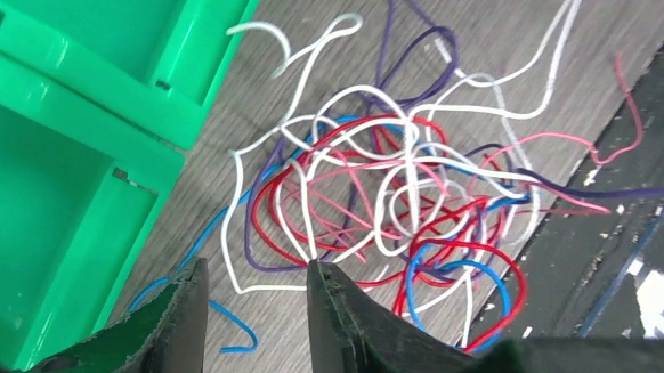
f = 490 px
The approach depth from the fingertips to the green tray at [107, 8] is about 0.094 m.
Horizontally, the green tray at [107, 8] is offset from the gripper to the left.
